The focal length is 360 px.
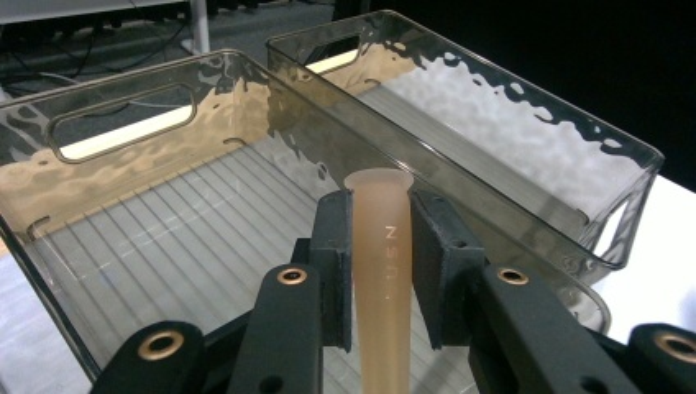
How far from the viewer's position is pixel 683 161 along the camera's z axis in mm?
491

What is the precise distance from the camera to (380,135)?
21.7 cm

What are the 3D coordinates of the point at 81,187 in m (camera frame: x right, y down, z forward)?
(-0.161, -0.005, 0.214)

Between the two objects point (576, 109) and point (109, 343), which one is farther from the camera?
point (576, 109)

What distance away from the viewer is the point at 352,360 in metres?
0.189

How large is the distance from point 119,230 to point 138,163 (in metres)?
0.047

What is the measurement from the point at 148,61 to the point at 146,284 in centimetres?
163.7

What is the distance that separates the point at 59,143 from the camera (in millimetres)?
194

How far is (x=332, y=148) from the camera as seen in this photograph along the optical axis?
8.68 inches

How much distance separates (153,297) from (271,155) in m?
0.129

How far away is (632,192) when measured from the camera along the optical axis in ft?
0.788

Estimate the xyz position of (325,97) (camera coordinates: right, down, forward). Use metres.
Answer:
(-0.015, -0.066, 0.237)

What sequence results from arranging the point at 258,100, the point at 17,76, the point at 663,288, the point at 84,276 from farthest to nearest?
the point at 17,76, the point at 663,288, the point at 258,100, the point at 84,276

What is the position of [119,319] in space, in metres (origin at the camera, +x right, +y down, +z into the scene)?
(-0.117, 0.063, 0.180)

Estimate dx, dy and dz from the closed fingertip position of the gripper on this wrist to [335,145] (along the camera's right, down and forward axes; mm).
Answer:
(-17, -39, 103)

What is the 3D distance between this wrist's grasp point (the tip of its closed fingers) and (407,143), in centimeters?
10.5

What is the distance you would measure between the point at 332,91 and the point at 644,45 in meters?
0.490

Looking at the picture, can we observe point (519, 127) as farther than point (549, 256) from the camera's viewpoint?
Yes

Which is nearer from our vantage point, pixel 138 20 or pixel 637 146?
pixel 637 146

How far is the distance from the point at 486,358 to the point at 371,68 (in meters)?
0.358

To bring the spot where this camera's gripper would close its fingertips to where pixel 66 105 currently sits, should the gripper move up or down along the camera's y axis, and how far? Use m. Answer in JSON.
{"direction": "up", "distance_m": 0.055}

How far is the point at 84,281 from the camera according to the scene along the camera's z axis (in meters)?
0.190

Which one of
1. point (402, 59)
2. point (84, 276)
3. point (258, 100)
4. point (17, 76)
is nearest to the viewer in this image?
point (84, 276)

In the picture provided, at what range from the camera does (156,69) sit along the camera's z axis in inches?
8.22

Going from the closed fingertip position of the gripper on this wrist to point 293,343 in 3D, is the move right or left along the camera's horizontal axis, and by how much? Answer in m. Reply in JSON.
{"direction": "left", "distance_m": 0.018}

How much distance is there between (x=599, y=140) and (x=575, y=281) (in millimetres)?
176

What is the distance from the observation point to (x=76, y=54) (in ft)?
4.634
